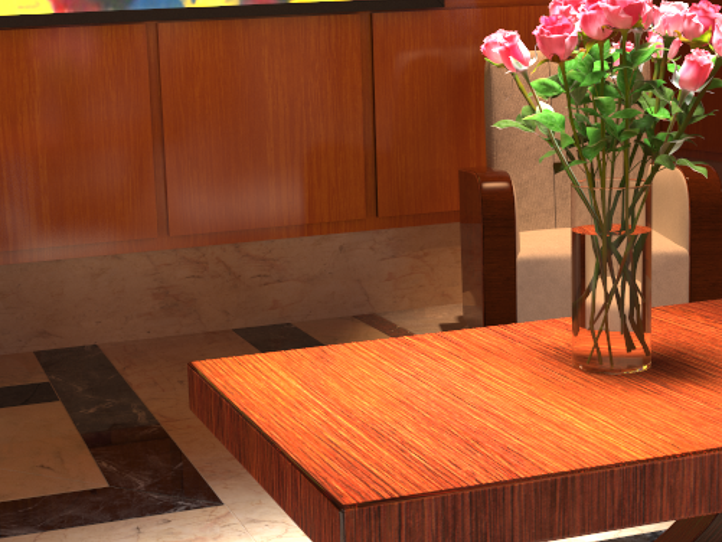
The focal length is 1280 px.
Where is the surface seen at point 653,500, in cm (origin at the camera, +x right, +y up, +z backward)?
(36, -28, -163)

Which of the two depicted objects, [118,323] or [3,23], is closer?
[3,23]

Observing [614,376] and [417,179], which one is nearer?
[614,376]

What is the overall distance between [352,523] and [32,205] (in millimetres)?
3076

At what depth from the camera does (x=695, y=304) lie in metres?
2.46

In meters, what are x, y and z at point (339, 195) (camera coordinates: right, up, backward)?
(-0.08, 0.28, -4.72)

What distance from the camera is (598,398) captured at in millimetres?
1881

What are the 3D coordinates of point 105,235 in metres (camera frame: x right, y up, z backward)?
(-0.89, 0.12, -4.42)

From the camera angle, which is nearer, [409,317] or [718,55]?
[718,55]

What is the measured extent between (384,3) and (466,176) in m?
0.75

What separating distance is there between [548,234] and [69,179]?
162cm

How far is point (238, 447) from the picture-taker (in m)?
1.87

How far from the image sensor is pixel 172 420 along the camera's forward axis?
142 inches

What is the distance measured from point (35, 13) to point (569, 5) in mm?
2636

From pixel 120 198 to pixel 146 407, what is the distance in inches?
38.2

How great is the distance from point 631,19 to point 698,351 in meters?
0.60

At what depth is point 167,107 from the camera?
442 cm

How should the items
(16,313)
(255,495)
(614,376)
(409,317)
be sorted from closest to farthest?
(614,376) < (255,495) < (16,313) < (409,317)

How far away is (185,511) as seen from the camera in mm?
2917

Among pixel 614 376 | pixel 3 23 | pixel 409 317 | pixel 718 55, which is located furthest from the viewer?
pixel 409 317

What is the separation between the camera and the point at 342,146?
4692mm

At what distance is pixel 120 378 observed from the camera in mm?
4050

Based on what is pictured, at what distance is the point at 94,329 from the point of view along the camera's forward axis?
4494 mm
